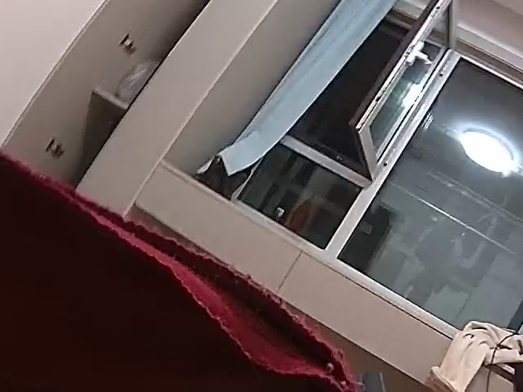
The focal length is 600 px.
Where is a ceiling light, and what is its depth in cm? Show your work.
Location: (483, 146)
Edges: (460, 134), (516, 167)
Span in the image = √((516 - 460)² + (167 - 134)²) = 65 px
Physical span ≈ 35.2 cm
Distance from the camera = focal length · physical span / span in the image = 600 · 35.2 / 65 = 324.9 cm
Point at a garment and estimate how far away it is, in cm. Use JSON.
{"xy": [479, 346], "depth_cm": 202.0}
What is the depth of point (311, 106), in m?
3.033
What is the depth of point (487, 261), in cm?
303.3
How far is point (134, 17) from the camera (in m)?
2.441
